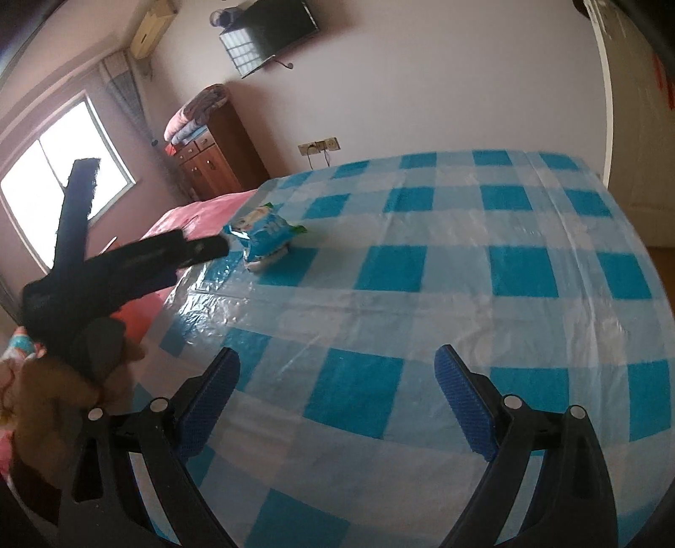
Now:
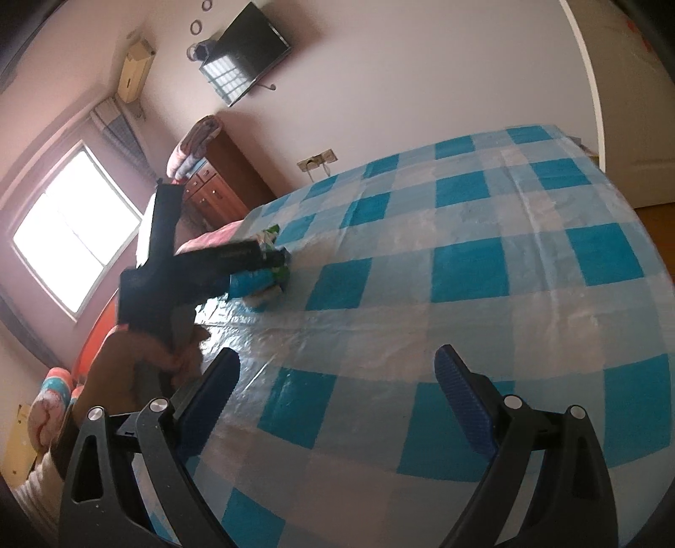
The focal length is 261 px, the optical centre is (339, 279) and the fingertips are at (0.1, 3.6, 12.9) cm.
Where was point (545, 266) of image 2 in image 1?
[583, 278]
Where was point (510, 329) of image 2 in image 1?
[560, 325]
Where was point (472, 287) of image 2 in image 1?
[526, 286]
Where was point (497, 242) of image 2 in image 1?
[543, 251]
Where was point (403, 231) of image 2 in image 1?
[455, 226]
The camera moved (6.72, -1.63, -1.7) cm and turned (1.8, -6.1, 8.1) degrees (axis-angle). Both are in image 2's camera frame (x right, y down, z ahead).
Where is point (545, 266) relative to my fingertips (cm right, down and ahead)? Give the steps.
Match in image 1: (583, 278)
Lens distortion: too large to triangulate
Estimated depth: about 13.5 cm
Right of the camera: about 13.9 cm
Down from the camera: about -0.9 cm
Offset = (right, down, depth) - fingertips = (13.9, -0.9, 13.5) - (0.1, 3.6, 12.9) = (13.8, -4.5, 0.6) cm
Would the fingertips close on that exact spot? no
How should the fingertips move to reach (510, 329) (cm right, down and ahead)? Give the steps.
Match in image 1: (560, 325)
Lens distortion: too large to triangulate
Estimated depth: about 12.7 cm
Right of the camera: about 10.1 cm
Down from the camera: about 3.0 cm
Offset = (right, down, depth) - fingertips = (10.1, 3.0, 12.7) - (0.1, 3.6, 12.9) = (10.0, -0.6, -0.2) cm
Would the fingertips close on that exact spot? no
